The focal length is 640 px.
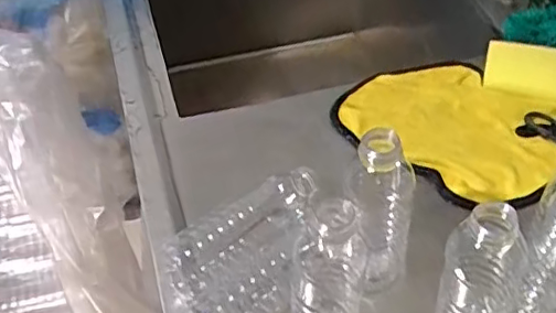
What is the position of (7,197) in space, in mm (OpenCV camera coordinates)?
(-359, 55, 863)

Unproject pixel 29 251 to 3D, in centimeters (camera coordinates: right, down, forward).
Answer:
(-33.0, 12.7, 86.0)

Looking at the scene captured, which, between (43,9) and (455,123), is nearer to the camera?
(455,123)

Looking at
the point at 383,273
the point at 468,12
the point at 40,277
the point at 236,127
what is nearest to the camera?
the point at 383,273

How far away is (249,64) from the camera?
140.9 cm

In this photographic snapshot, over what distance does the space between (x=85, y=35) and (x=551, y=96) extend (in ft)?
3.16

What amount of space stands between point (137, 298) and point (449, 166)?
1.222 feet

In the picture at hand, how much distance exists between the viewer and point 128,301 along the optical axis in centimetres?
72.4

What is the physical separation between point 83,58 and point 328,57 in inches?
20.99

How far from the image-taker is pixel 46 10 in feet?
4.86

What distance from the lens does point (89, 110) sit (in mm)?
1557

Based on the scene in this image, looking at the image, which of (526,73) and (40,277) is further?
(40,277)

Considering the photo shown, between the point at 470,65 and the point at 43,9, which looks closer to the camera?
the point at 470,65

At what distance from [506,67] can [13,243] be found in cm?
66.6

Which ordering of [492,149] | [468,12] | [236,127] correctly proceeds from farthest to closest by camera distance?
[468,12] > [236,127] > [492,149]

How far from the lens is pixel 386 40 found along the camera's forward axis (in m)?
1.45

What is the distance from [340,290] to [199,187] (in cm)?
30.9

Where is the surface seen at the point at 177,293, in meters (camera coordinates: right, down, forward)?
(-0.091, 0.124, 0.581)

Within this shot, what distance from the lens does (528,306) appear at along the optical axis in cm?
55.1

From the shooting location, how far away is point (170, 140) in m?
0.77

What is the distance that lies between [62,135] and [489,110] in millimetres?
513

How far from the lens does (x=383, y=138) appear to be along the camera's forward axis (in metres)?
0.49

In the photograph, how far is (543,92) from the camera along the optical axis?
2.374ft
